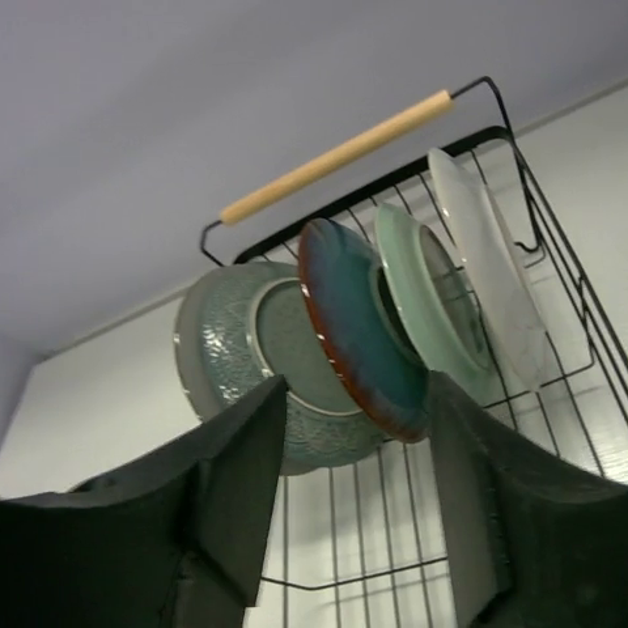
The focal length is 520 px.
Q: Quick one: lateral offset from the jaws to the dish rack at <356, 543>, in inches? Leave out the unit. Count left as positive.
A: +0.5
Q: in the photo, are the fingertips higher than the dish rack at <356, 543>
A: yes
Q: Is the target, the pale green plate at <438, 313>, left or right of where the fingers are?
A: right
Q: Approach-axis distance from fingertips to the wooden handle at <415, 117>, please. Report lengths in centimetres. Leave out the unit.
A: 34.0
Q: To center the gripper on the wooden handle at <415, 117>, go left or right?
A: right
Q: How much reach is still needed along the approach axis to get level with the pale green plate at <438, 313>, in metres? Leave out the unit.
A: 0.150
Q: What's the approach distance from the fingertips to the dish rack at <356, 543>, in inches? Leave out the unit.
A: 2.4
